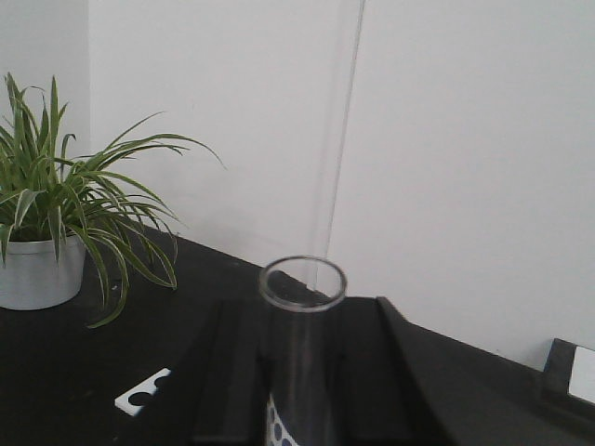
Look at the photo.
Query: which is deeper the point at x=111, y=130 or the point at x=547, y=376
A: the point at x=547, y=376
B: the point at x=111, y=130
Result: B
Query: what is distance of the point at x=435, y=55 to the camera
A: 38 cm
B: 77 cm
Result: B
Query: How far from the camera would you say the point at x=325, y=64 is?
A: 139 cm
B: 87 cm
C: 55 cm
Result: B
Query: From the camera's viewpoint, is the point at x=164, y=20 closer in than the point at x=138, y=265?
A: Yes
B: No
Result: B
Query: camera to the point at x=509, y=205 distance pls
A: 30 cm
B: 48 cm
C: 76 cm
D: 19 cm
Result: C
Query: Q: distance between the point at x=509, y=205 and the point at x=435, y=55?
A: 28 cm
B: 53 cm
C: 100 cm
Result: A
